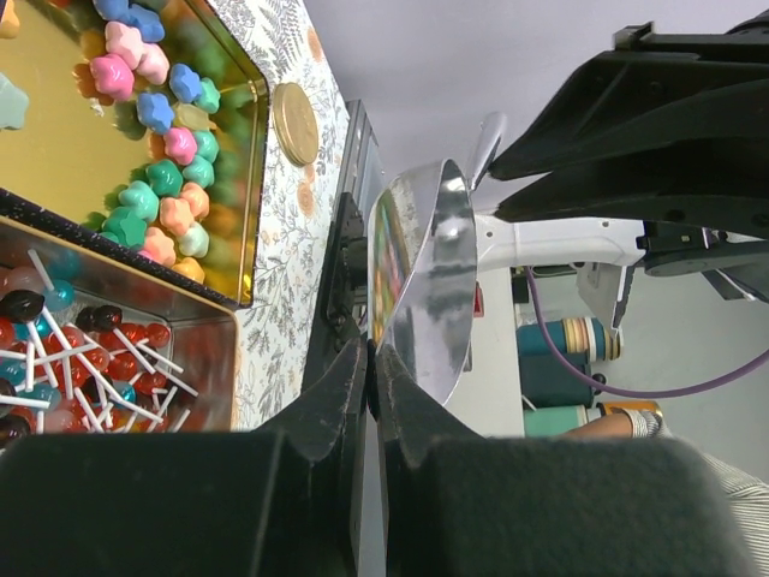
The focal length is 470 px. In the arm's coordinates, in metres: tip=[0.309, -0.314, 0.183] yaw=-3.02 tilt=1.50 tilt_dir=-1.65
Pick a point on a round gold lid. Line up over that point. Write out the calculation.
Round gold lid: pixel (292, 113)
Going straight down, the gripper lands at: (42, 386)
Gap right in the picture ≈ 0.157 m
Gap up in the picture ≈ 0.324 m
Picture right, in the arm's axes = (cos(yaw), sin(yaw)) = (cos(-3.02), sin(-3.02)) = (-0.993, -0.121)
Picture up, in the arm's axes = (-sin(yaw), cos(yaw)) = (0.121, -0.993)
Move = gap right × picture right + gap up × picture up = 0.157 × (-0.993, -0.121) + 0.324 × (0.121, -0.993) = (-0.117, -0.341) m
Target = tip + move = (0.309, -0.314) + (-0.117, -0.341) = (0.192, -0.655) m
Distance to move = √((-0.117)² + (-0.341)²) = 0.361 m
Lined up already (within 0.02 m)? 0.361 ≥ 0.02, so no
